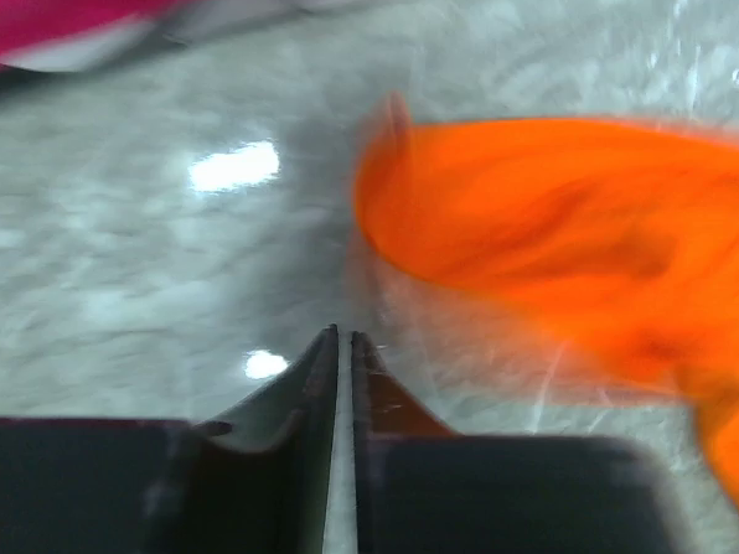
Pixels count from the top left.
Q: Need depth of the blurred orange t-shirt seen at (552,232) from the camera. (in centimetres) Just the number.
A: 17.9
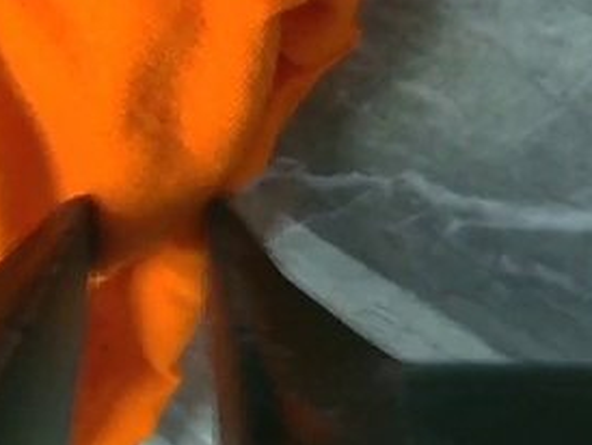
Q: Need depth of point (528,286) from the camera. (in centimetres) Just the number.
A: 13.2
